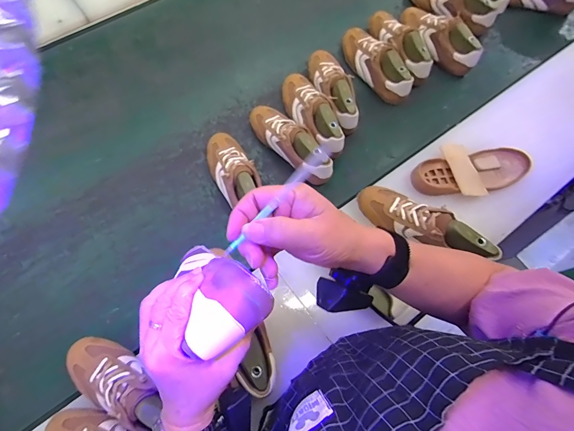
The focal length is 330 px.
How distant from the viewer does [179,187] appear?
76.1 cm

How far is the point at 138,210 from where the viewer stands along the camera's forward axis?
72.7 cm

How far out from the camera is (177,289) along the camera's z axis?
11.51 inches

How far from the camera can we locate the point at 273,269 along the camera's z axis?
283 millimetres

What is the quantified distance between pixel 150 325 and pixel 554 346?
0.988 ft

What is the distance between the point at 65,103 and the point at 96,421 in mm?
736

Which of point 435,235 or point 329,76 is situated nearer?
point 435,235

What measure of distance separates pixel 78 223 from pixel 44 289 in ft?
0.50

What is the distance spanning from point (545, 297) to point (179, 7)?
1.17 metres

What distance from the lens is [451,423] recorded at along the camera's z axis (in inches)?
8.87

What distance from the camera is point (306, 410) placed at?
0.29 meters

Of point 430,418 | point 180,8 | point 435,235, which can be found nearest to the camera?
point 430,418

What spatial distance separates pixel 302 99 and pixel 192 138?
0.954 ft

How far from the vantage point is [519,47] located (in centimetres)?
108.2

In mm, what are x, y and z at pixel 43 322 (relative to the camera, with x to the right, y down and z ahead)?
(-477, 208, 612)

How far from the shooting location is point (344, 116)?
0.81m

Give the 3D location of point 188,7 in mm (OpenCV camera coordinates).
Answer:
(-312, -654, 1025)

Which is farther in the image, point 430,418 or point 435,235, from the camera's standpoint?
point 435,235

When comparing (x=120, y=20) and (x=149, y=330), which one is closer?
(x=149, y=330)

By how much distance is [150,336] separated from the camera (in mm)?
280

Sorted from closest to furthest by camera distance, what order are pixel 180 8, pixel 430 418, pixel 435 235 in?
pixel 430 418
pixel 435 235
pixel 180 8

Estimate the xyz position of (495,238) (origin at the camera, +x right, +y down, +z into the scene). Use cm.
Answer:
(43.4, 4.8, 74.1)

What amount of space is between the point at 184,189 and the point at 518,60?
3.231 feet
